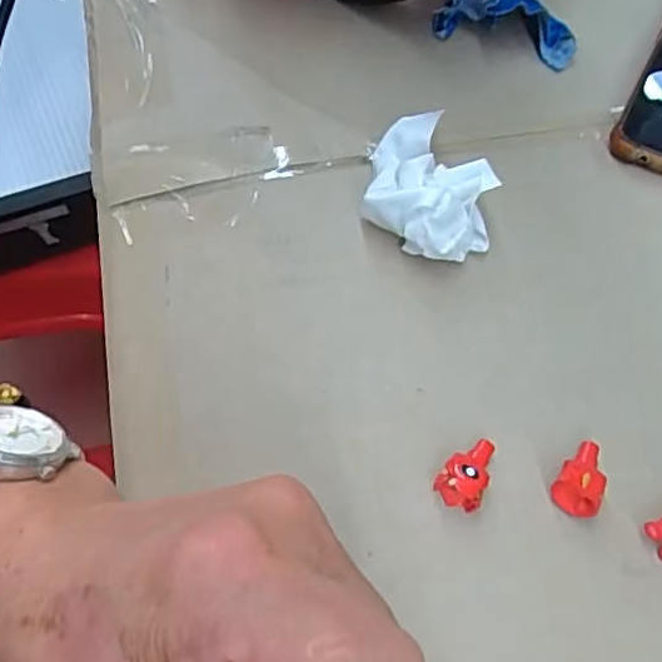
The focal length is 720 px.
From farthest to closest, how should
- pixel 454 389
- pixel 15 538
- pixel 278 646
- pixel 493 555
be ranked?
pixel 454 389 > pixel 493 555 > pixel 15 538 > pixel 278 646

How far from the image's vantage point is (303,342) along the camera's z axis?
28.1cm

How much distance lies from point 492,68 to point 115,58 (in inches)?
7.45

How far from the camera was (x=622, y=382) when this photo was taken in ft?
0.900

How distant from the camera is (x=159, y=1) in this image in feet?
1.235

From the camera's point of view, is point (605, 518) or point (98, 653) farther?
point (605, 518)

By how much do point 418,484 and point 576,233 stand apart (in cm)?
13.5

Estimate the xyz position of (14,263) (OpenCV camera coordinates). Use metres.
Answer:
(-0.260, -0.056, 0.596)

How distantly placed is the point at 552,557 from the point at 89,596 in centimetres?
15.4

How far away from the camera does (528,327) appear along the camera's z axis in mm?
287

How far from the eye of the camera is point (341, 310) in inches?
11.25

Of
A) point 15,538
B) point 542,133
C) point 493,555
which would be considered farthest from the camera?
point 542,133

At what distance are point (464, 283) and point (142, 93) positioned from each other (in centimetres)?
18.2

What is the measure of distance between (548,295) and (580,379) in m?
0.039

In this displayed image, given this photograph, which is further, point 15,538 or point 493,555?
point 493,555

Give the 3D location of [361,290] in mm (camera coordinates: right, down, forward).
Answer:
(12, -16, 290)

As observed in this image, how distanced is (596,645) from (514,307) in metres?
0.127

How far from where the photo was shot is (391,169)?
0.987ft

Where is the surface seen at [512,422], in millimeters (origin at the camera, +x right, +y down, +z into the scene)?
(67, 34, 264)

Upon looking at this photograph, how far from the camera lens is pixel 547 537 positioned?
24.7cm

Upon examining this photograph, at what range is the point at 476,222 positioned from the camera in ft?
0.955

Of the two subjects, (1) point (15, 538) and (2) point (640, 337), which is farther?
(2) point (640, 337)

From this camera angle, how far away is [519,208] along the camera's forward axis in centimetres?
31.5
